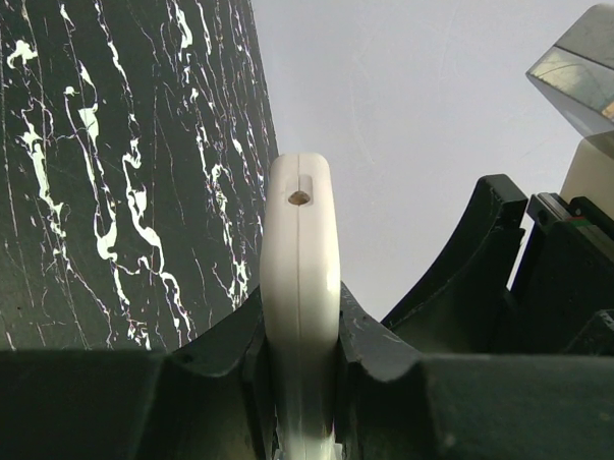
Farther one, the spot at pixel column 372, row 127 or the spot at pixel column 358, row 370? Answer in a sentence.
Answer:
The spot at pixel column 372, row 127 is the farther one.
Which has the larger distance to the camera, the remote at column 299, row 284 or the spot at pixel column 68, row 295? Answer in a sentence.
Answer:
The spot at pixel column 68, row 295 is further away.
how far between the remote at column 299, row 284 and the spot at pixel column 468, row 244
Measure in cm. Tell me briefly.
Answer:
10.4 centimetres
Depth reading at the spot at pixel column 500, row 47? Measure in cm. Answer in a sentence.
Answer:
It's about 62.3 centimetres away.
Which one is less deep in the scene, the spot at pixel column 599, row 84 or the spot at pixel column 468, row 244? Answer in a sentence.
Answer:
The spot at pixel column 599, row 84 is the nearer one.
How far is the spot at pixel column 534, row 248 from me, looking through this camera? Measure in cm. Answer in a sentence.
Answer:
The spot at pixel column 534, row 248 sits about 15.1 centimetres away.
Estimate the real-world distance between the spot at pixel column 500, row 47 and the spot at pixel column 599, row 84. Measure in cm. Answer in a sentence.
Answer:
It's about 62.9 centimetres.
